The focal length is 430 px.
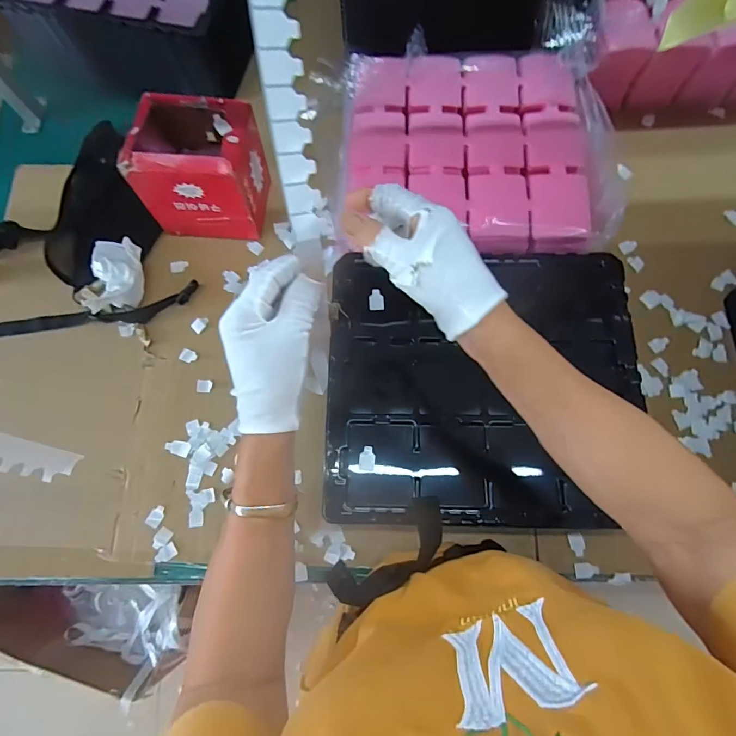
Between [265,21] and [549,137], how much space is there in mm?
445

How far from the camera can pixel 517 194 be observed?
0.557 meters

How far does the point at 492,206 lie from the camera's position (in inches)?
21.85

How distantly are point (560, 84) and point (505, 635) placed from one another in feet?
2.160

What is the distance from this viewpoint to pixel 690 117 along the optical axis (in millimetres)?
673

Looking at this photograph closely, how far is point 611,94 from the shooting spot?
64.7cm

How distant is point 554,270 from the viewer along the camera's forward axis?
55.0 cm

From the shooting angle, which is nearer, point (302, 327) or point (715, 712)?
point (715, 712)

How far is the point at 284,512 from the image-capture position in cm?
33.5

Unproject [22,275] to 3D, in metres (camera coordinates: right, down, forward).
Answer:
(-0.545, -0.145, 0.675)

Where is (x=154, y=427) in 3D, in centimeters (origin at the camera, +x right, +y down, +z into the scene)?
(-29.6, 8.3, 59.5)

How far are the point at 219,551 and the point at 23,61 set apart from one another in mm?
871

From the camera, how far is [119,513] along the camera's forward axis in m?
0.573

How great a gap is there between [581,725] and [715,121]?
0.854m

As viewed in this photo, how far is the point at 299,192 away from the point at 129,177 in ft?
1.207

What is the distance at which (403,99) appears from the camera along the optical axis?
0.592m

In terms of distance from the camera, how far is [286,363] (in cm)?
30.4

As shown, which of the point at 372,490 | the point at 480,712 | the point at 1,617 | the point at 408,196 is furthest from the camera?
the point at 1,617

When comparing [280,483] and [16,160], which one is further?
[16,160]

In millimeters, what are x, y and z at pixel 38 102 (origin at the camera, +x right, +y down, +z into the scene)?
(-561, -453, 731)

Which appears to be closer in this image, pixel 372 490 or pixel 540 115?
pixel 372 490

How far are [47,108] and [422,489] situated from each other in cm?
88.6

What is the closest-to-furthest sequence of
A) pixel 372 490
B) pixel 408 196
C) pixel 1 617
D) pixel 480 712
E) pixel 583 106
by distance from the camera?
pixel 480 712 → pixel 408 196 → pixel 372 490 → pixel 583 106 → pixel 1 617
